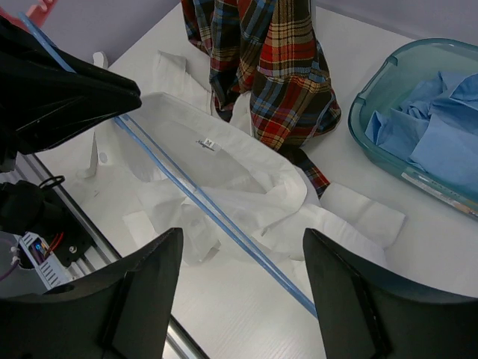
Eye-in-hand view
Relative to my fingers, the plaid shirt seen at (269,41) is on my right.
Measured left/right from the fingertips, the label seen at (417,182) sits 26.8 cm to the right.
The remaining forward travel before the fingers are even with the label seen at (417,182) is 20.1 cm.
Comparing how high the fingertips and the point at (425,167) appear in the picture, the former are lower.
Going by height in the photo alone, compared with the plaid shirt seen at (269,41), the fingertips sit lower.
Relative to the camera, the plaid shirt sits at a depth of 31.2 cm.
